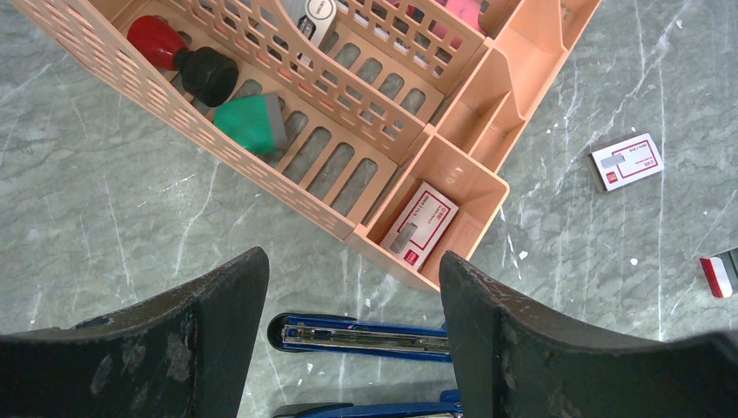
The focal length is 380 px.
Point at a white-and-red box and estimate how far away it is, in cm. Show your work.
Position in the image: (426, 217)
Opposite edges: (401, 213), (439, 239)
Apparent size = sqrt((439 - 401)^2 + (239 - 213)^2) = 46 px
True size: about 3.7 cm
Distance = focal length * true size / apparent size = 380 * 3.7 / 46 = 30.6 cm
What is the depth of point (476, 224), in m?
0.258
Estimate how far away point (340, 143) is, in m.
0.320
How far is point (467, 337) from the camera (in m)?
0.107
